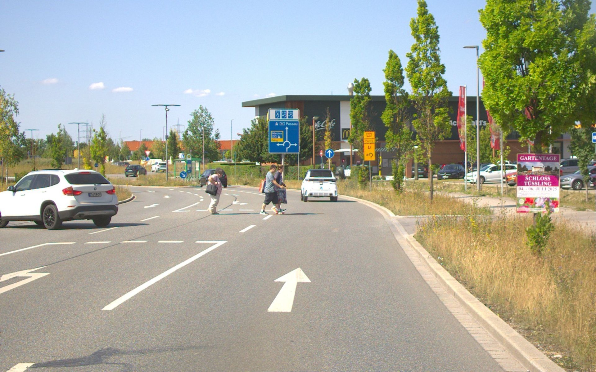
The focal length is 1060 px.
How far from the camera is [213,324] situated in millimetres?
10226

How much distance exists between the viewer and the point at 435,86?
35.7 m

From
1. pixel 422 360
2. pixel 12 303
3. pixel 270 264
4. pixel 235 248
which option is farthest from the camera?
pixel 235 248

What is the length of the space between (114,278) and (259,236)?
8837mm

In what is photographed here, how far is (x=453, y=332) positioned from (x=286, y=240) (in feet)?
40.4

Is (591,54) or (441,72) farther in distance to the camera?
(441,72)

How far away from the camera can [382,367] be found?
26.6 ft

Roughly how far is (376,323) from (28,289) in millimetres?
5063

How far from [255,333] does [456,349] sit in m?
1.94

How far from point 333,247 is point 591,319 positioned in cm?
1140

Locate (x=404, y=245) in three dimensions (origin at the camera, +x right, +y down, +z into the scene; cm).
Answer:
(214, 124, 2103)

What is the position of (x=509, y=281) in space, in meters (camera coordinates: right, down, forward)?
(2.40, 1.12, 11.98)

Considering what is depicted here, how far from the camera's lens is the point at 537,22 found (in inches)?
580

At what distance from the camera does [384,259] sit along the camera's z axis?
17.7 metres

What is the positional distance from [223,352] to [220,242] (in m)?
12.7

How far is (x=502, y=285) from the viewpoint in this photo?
12.1m

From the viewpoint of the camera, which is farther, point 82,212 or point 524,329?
point 82,212

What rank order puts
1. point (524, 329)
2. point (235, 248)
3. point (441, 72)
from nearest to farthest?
point (524, 329)
point (235, 248)
point (441, 72)

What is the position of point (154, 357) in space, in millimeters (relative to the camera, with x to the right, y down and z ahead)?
(-1133, 1393, 8493)

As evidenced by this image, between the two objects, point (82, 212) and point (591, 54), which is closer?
point (591, 54)

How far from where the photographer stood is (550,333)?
29.6 feet

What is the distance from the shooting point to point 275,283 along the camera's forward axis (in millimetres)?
13834

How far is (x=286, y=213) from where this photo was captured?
112 ft
